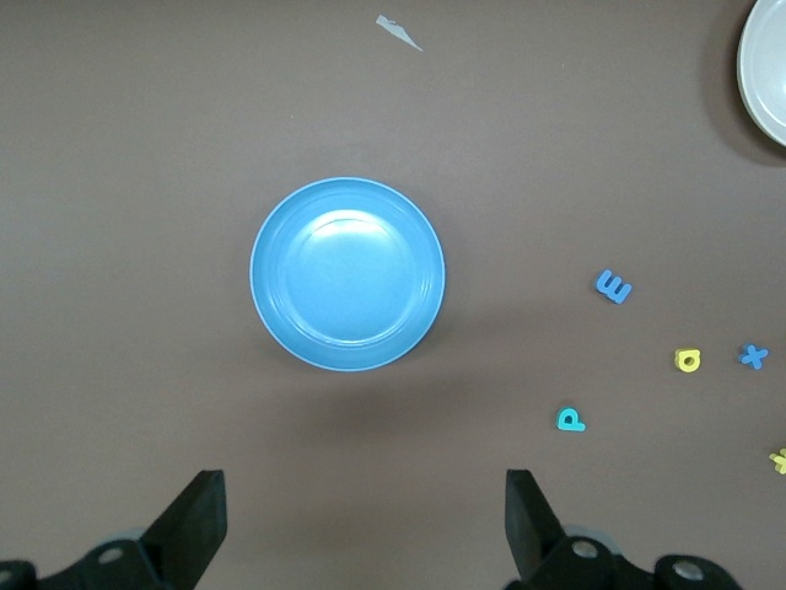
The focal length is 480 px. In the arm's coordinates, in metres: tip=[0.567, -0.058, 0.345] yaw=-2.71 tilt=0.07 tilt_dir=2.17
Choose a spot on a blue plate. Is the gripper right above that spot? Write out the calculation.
Blue plate: pixel (348, 263)
Spot straight below the gripper: (383, 307)
Error right in the picture ≈ -0.036 m
Error up in the picture ≈ 0.046 m
Picture right, in the arm's axes = (cos(yaw), sin(yaw)) = (cos(-2.71), sin(-2.71)) = (-0.908, -0.418)
Picture up, in the arm's axes = (-sin(yaw), cos(yaw)) = (0.418, -0.908)
Move = error right × picture right + error up × picture up = -0.036 × (-0.908, -0.418) + 0.046 × (0.418, -0.908) = (0.052, -0.027) m
Target = tip + move = (0.567, -0.058) + (0.052, -0.027) = (0.619, -0.085) m
Distance to move = √(0.052² + (-0.027)²) = 0.059 m
Lined up (within 0.02 m)? 0.059 ≥ 0.02, so no
